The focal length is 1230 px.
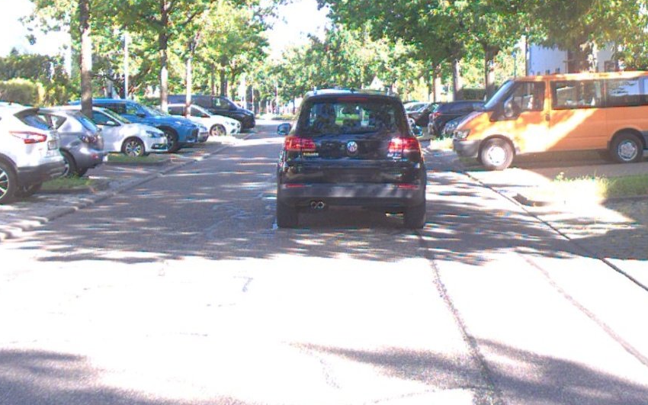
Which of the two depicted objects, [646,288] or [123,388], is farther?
[646,288]

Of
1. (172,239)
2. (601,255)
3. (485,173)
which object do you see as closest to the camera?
(601,255)

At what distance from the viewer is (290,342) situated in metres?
7.88

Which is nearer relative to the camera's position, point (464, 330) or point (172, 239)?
point (464, 330)

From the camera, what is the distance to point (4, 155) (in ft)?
67.8

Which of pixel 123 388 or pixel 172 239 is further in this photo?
pixel 172 239

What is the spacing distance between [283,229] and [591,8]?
53.1 feet

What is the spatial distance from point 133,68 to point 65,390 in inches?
2398

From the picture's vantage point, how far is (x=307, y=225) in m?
15.0

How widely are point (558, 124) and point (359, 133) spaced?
45.6ft

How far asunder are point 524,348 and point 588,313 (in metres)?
1.41

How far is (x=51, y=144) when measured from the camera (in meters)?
20.9

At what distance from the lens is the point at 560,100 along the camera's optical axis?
1069 inches

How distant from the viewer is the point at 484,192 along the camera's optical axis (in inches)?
787

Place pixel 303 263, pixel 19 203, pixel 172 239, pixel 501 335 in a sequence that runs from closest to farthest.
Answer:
pixel 501 335, pixel 303 263, pixel 172 239, pixel 19 203

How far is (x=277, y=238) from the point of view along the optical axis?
13622 mm

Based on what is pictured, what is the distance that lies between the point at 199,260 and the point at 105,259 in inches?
39.9

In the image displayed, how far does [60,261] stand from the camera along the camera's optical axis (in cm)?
1273

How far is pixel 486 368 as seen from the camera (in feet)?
23.5

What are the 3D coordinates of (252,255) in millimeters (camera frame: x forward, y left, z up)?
(12083, 685, -490)

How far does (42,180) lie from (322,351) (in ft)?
48.9

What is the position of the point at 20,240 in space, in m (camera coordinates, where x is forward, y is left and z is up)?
(14.99, 3.59, -0.42)

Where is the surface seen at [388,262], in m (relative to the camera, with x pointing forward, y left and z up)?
(11.58, -0.60, -0.54)
